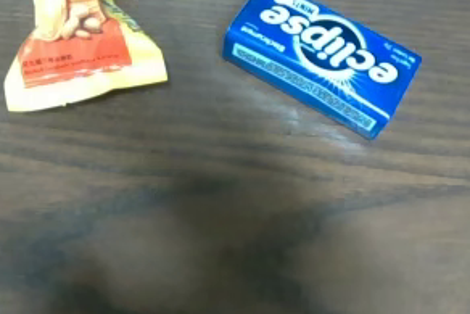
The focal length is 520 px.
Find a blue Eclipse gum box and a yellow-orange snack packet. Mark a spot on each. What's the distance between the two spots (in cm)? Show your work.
Blue Eclipse gum box: pixel (306, 49), depth: about 21.5 cm
Yellow-orange snack packet: pixel (87, 55), depth: about 21.0 cm
Gap in the image plane: about 8.9 cm
Depth gap = 21.5 - 21.0 = 0.5 cm
Total distance = sqrt(gap in the image plane^2 + depth gap^2) = sqrt(8.9^2 + 0.5^2) = 8.9 cm
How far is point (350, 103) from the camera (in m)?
0.213
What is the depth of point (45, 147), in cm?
21.9
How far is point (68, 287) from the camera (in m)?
0.197
